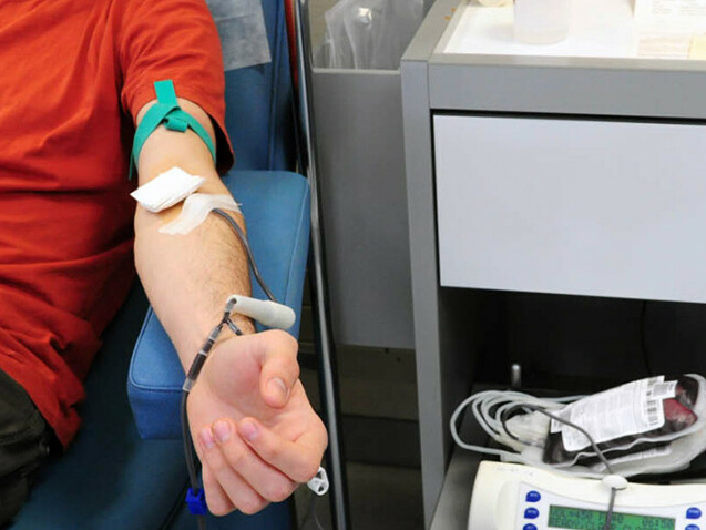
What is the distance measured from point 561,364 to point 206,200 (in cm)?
95

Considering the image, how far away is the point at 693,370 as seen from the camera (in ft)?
6.39

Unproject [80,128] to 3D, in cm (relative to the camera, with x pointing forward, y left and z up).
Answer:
(147, 33, 17)

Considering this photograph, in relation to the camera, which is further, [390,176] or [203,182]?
[390,176]

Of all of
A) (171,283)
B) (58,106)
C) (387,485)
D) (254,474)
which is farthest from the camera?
(387,485)

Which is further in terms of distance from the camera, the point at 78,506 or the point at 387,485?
the point at 387,485

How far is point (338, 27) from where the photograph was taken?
1646mm

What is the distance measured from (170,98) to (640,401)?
2.10 ft

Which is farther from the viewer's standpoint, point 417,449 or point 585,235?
point 417,449

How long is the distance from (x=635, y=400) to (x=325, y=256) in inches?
17.2

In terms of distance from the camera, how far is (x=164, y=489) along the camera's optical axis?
1294 mm

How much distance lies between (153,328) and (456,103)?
41 cm

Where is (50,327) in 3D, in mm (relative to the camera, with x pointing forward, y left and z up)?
(1394, 353, -73)

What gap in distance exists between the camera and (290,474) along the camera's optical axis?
0.95 m

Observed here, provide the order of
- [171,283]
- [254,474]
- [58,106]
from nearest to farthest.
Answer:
[254,474] < [171,283] < [58,106]

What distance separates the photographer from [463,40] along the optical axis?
1378 millimetres

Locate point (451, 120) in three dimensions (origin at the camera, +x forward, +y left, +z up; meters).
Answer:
(1.33, -0.11, 0.16)

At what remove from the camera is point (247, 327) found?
1102mm

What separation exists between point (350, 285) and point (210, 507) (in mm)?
653

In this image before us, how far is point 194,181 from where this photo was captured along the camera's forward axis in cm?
126

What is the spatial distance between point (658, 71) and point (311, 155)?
45cm

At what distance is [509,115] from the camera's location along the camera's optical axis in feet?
4.31

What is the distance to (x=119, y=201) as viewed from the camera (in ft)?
4.95
